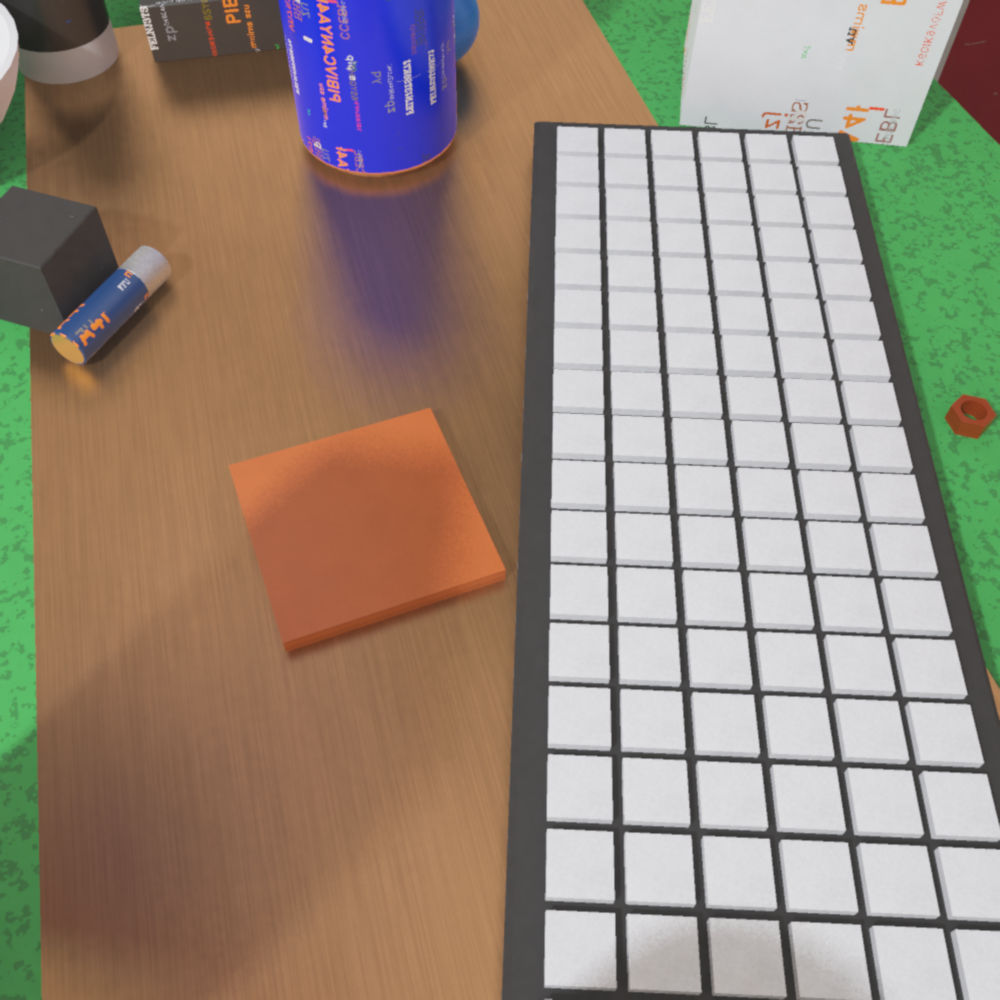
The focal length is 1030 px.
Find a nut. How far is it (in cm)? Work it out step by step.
Pixel: (974, 410)
Endpoints: (955, 401), (984, 431)
Apparent size = √((984 - 955)² + (431 - 401)²) = 42 px
Physical size ≈ 1.4 cm
Distance = focal length × physical size / apparent size = 1030 × 1.4 / 42 = 34.3 cm
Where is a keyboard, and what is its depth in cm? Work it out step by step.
Pixel: (735, 597)
Endpoints: (518, 560), (958, 560)
Apparent size = 958 - 518 = 440 px
Physical size ≈ 12.9 cm
Distance = focal length × physical size / apparent size = 1030 × 12.9 / 440 = 30.2 cm
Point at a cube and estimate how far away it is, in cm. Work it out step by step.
Pixel: (49, 257)
Endpoints: (59, 197), (59, 325)
Apparent size = 325 - 197 = 128 px
Physical size ≈ 4.4 cm
Distance = focal length × physical size / apparent size = 1030 × 4.4 / 128 = 35.4 cm
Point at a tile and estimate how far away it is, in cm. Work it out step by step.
Pixel: (363, 527)
Endpoints: (257, 558), (467, 489)
Apparent size = √((467 - 257)² + (558 - 489)²) = 221 px
Physical size ≈ 6.8 cm
Distance = focal length × physical size / apparent size = 1030 × 6.8 / 221 = 31.7 cm
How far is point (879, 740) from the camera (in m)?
0.27
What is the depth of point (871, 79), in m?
0.42
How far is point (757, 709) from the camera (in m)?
0.27
